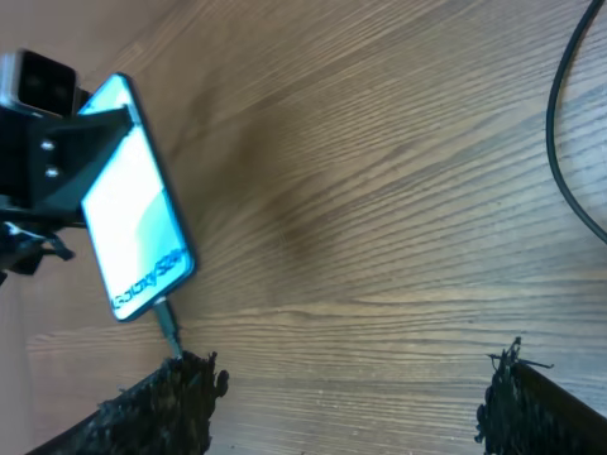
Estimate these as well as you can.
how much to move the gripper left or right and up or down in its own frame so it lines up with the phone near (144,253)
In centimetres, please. 11.8 centimetres to the left and 3.7 centimetres down.
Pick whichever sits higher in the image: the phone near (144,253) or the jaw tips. The phone near (144,253).
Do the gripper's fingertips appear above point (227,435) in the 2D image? Yes.
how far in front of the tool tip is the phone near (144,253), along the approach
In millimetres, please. Around 127 millimetres.
